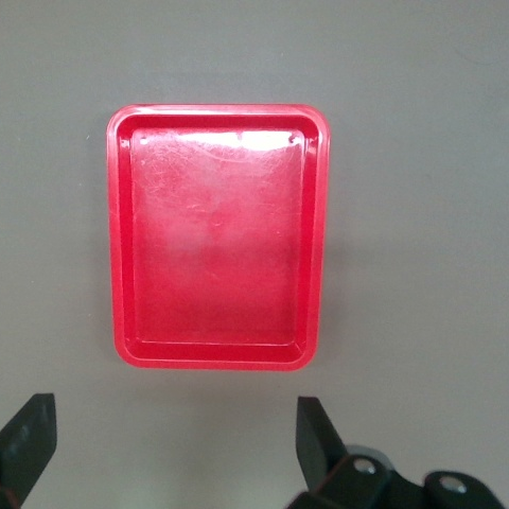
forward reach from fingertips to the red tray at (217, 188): 0.374 m
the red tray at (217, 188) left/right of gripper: right
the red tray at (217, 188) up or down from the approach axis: up
